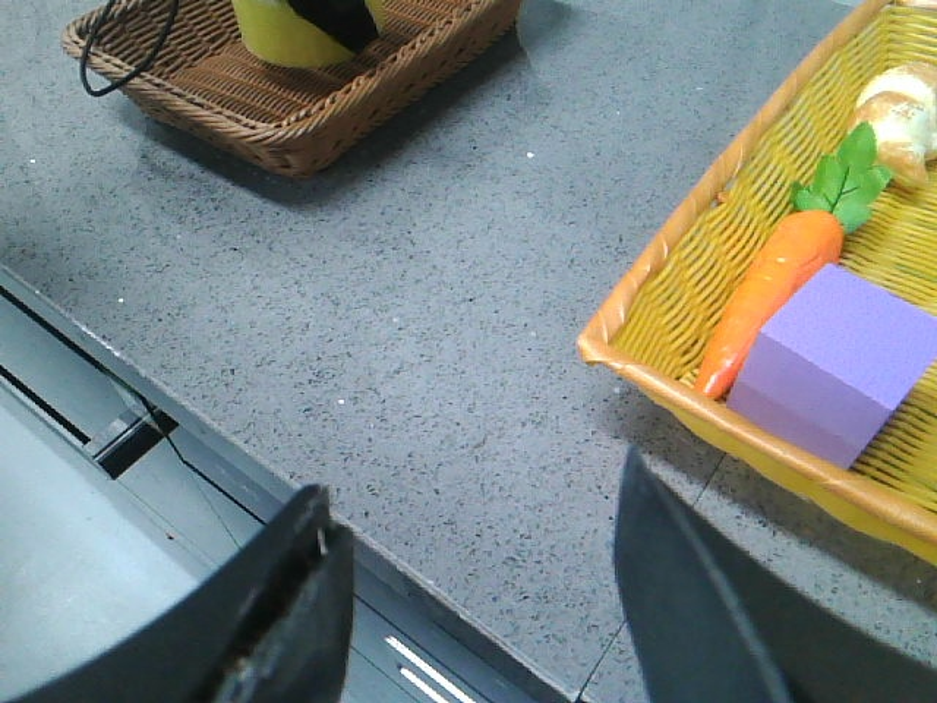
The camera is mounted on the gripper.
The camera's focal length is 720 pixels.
Seen from the hand camera, aiming at the croissant near 896,103 calls for a shift up.
Measured at the fingertips, my distance to the purple block near 841,355 is 24.4 cm.
The sideways correction needed to align the end effector with the yellow basket near 649,333 is 8.4 cm right.
The lateral offset of the croissant near 896,103 from the gripper fingertips is 25.4 cm right.
